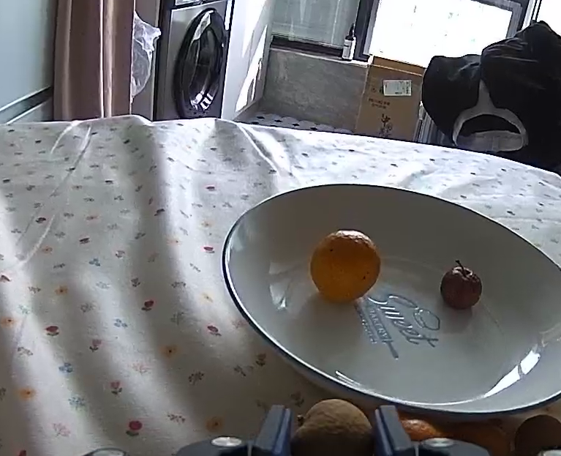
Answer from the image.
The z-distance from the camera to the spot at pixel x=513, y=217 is 0.448 meters.
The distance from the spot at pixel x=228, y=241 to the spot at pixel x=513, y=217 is 0.287 meters.
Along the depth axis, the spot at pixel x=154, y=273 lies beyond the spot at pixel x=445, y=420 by 0.113 meters.
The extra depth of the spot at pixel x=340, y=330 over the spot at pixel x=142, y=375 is 0.041 meters.
